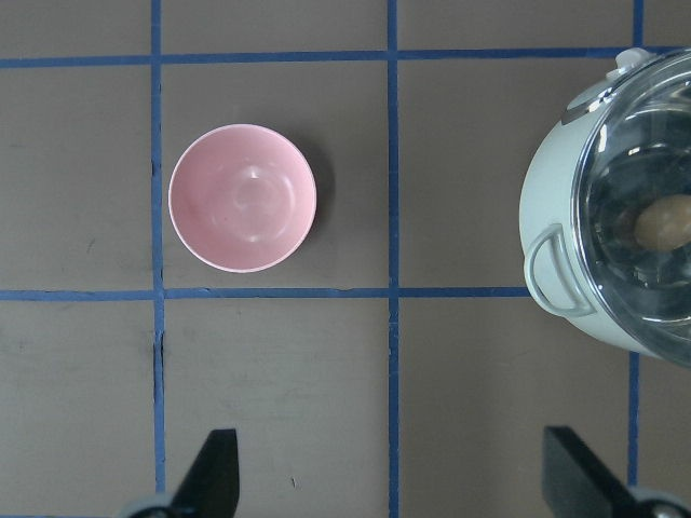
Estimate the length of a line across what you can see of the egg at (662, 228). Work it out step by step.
Actual span ≈ 4.7 cm
Edges: (662, 198), (662, 250)
Span in pixels = 250 - 198 = 52 px
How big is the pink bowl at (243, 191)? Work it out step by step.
Actual span ≈ 13.3 cm
Edges: (242, 124), (242, 271)
Span in pixels = 271 - 124 = 147 px
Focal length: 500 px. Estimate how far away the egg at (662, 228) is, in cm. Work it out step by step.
Distance = focal length × actual span / span in pixels = 500 × 4.7 / 52 = 45.2 cm
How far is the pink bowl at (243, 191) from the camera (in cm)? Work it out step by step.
Distance = focal length × actual span / span in pixels = 500 × 13.3 / 147 = 45.2 cm
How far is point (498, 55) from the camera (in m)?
0.497
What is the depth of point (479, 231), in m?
0.501
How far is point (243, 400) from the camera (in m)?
0.511
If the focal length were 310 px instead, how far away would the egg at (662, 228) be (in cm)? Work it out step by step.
Distance = focal length × actual span / span in pixels = 310 × 4.7 / 52 = 28.0 cm
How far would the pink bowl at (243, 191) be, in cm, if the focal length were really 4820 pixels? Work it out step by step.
Distance = focal length × actual span / span in pixels = 4820 × 13.3 / 147 = 436.1 cm
